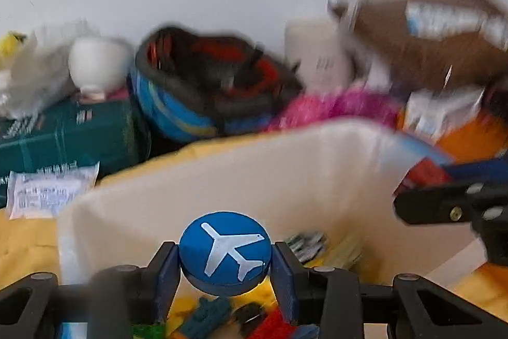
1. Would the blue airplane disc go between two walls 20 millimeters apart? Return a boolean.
false
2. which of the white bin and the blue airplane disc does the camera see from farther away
the white bin
